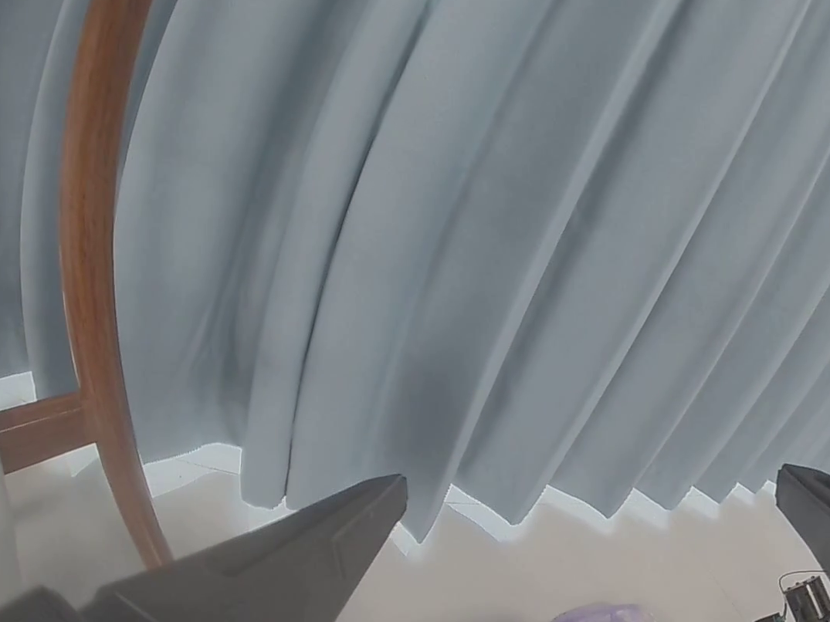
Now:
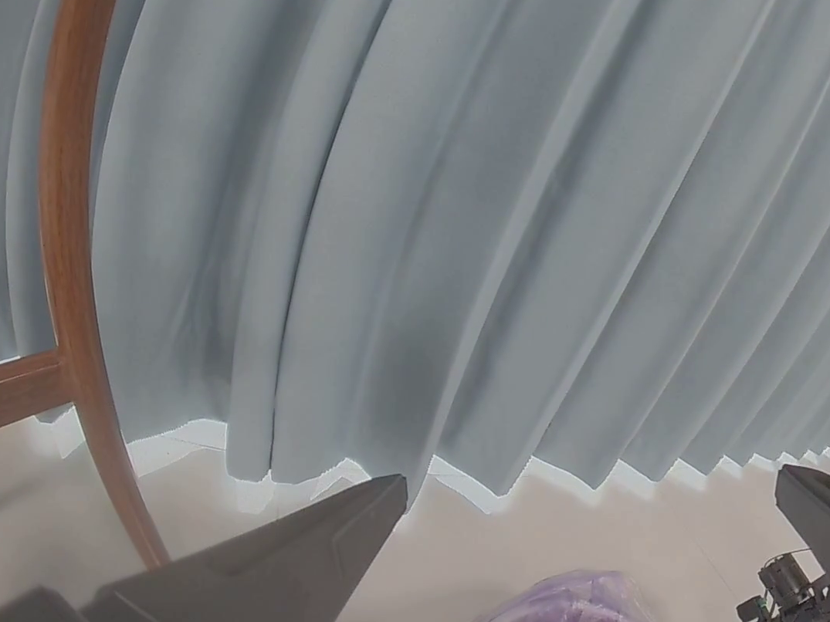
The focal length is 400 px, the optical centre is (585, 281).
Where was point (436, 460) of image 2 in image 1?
[453, 489]
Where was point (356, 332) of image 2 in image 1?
[376, 362]
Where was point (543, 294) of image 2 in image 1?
[564, 325]
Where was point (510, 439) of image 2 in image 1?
[527, 467]
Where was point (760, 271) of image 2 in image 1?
[777, 300]
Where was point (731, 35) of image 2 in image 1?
[753, 68]
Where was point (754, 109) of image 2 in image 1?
[773, 140]
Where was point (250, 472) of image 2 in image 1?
[264, 498]
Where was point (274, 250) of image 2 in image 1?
[297, 281]
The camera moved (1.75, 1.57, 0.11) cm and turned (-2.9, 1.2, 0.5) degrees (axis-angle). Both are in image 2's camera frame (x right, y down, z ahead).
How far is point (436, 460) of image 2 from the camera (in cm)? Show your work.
Match in image 1: (453, 489)
Lens distortion: too large to triangulate
Depth ≈ 67.6 cm
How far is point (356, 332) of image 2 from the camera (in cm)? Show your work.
Match in image 1: (376, 362)
Lens distortion: too large to triangulate
Depth ≈ 45.8 cm
